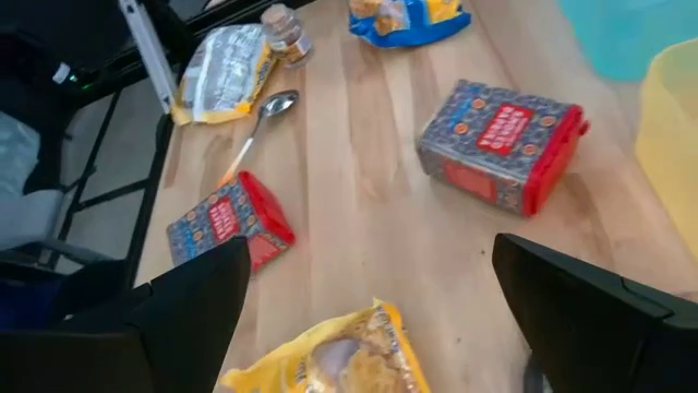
the small spice jar offset from fingertips along pointing direction: 32 centimetres
sideways alignment to the small spice jar: 7 centimetres to the left
the red spice tin seen at (497, 141) along-axis distance ahead of gripper: 12 centimetres
